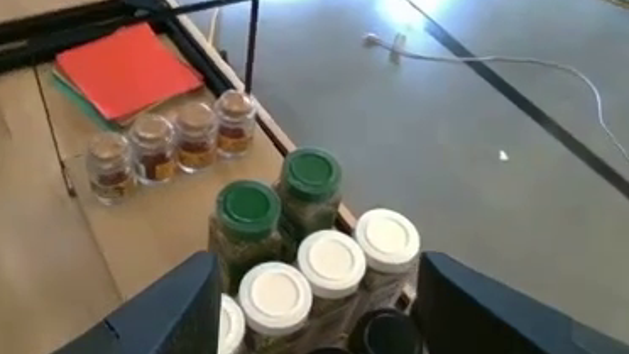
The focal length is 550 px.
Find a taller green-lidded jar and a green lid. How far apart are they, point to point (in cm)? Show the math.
Taller green-lidded jar: pixel (244, 222), depth ≈ 36.5 cm
Green lid: pixel (311, 168), depth ≈ 40.1 cm
Gap across the image ≈ 6.0 cm
Depth gap = 40.1 − 36.5 = 3.6 cm
Straight-line distance = √(gap across the image² + depth gap²) = √(6.0² + 3.6²) = 7.0 cm
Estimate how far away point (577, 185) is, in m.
1.77
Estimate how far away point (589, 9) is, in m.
2.52
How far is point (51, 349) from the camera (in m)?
0.45
